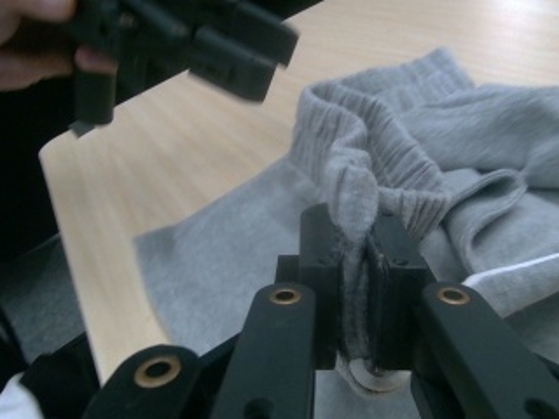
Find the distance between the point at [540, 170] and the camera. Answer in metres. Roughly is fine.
about 0.20 m
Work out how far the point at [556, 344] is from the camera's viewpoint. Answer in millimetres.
about 149 mm
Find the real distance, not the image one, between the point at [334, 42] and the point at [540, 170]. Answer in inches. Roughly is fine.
about 12 in
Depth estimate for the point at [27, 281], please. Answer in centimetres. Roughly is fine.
about 132 cm
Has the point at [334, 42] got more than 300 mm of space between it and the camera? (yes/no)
yes
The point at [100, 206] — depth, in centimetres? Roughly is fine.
about 34 cm
